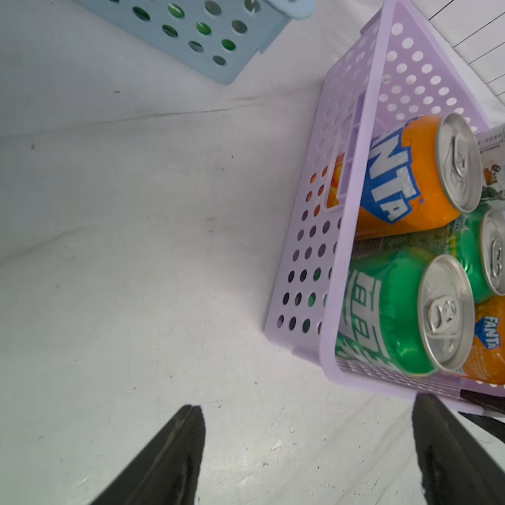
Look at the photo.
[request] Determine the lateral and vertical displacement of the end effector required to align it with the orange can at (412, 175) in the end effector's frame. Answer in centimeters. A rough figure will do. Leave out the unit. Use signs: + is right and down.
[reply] [+7, -5]
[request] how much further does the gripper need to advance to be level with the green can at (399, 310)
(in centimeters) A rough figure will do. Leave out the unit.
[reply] 6
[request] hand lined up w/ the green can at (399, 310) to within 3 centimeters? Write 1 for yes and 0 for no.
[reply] 0
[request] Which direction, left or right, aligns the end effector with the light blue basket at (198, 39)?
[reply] left
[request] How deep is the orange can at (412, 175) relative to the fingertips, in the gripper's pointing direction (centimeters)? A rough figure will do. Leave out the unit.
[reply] 11
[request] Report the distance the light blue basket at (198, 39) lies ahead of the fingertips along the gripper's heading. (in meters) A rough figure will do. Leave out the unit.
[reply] 0.13
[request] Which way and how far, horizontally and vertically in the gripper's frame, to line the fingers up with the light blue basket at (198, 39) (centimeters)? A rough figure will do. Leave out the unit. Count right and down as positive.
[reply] [-5, -12]
